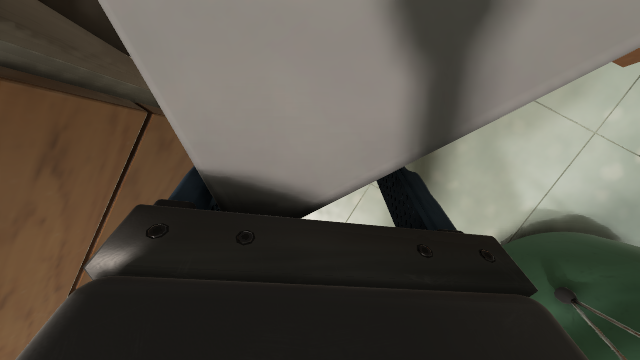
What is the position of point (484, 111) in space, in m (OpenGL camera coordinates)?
(0.047, 0.020, -0.065)

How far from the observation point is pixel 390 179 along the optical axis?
0.433ft

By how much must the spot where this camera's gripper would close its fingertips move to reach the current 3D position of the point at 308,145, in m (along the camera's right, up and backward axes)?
(0.000, -0.010, 0.079)

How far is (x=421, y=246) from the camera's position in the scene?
0.067 m

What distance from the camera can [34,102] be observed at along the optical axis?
10.6 centimetres

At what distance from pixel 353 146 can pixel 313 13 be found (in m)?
0.041

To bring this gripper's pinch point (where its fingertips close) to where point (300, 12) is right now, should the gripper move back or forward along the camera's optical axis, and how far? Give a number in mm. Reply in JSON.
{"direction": "back", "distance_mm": 84}

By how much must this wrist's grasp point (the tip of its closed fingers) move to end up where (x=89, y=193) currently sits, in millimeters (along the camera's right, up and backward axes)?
(-152, -30, -2)

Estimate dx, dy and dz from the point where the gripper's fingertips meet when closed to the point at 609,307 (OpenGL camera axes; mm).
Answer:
(523, -249, -258)

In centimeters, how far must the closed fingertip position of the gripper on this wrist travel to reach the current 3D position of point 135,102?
13.6

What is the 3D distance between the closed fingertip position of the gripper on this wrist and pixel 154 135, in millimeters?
126

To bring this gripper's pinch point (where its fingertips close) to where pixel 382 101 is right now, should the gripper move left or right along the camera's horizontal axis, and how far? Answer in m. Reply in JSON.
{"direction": "right", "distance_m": 0.022}

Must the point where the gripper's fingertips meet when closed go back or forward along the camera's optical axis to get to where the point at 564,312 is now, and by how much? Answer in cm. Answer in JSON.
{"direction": "forward", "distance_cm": 27.3}

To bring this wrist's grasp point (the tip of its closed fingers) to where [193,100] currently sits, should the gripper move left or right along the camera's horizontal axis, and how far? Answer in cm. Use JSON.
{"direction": "left", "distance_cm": 3.8}

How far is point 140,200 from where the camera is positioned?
0.650 ft

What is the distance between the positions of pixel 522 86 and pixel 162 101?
0.108m

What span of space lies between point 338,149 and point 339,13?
39 mm

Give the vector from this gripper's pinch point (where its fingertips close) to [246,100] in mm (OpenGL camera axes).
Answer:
(-20, 5, 79)

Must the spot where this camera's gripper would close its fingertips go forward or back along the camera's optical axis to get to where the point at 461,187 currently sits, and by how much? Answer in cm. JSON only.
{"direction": "forward", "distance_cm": 48.2}

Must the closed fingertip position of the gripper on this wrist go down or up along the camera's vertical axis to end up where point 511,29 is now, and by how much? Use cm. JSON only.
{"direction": "up", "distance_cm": 2.1}
